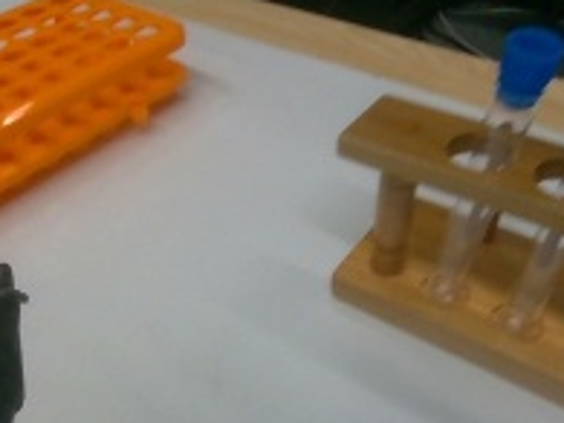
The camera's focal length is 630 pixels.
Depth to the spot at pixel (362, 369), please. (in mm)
250 mm

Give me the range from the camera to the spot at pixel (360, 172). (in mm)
348 mm

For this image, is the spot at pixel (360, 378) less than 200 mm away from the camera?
no

